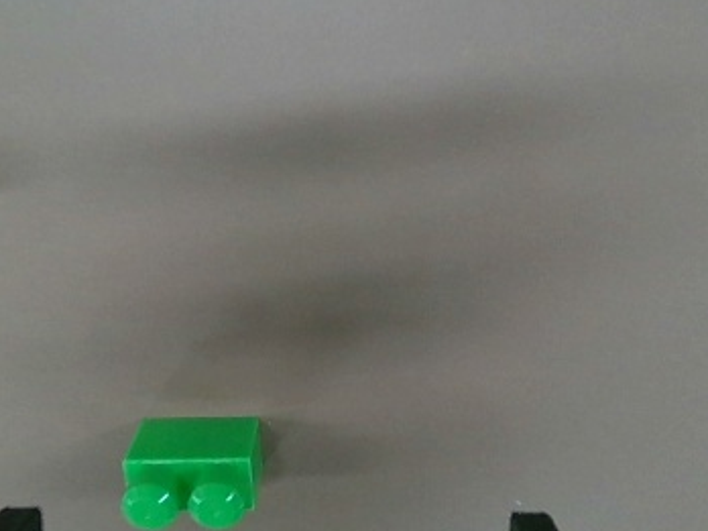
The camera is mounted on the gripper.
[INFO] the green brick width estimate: 0.065 meters.
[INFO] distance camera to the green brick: 0.375 meters.
